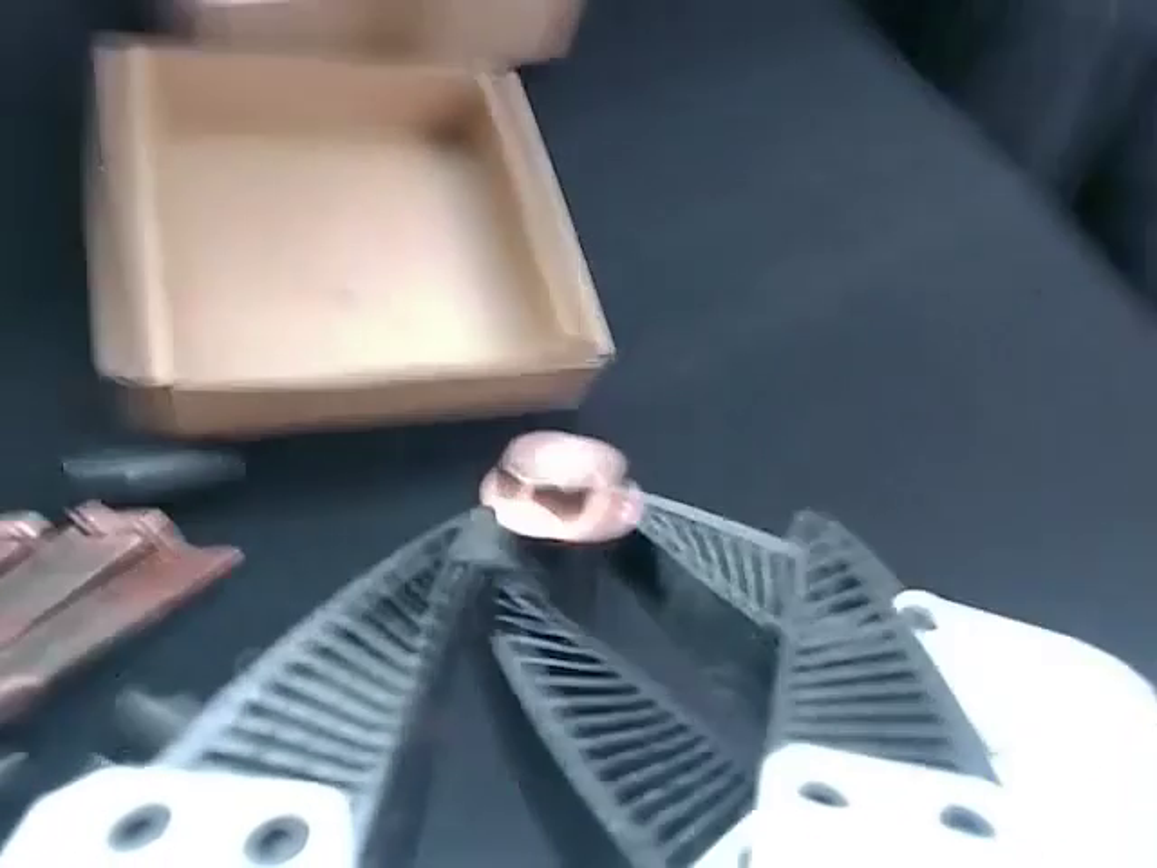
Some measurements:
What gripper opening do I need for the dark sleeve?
0.015 meters
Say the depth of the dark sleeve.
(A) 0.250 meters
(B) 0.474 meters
A
